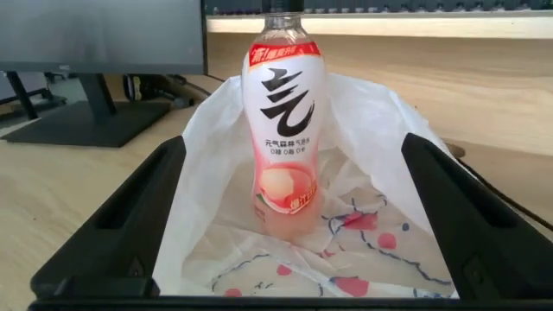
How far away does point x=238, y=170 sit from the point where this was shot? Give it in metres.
I'd say 0.334 metres.
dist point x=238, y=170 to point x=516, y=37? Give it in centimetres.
Roughly 32.0 centimetres.
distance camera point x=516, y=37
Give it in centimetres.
Point x=516, y=37 sits about 28.3 centimetres away.
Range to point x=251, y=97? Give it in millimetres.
216 millimetres.
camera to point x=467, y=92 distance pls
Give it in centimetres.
Estimated at 40.6 centimetres.
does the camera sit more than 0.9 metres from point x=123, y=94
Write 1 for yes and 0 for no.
0
